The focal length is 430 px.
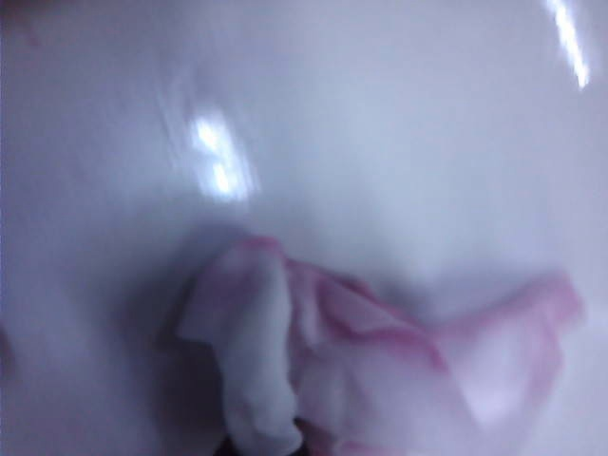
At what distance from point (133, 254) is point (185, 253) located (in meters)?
0.01

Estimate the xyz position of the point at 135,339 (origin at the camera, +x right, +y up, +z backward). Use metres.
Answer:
(-0.047, -0.029, -0.115)

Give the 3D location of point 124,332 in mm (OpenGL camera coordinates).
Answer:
(-50, -28, -115)

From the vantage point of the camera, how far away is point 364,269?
12.6 cm

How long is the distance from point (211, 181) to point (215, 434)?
0.230ft

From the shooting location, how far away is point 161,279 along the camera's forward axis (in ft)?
0.38

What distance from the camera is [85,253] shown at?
112 mm

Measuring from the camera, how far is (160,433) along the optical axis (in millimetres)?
121

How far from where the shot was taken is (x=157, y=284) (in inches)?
4.59

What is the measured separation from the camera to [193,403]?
0.396 ft

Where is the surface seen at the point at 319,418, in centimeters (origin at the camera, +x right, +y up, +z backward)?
(0.2, -4.8, -11.0)

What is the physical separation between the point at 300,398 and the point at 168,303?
0.04 meters

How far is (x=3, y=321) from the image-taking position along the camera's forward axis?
10.9 cm

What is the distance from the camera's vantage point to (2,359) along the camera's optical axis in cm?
11.0

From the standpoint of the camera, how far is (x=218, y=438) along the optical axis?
12.1 cm
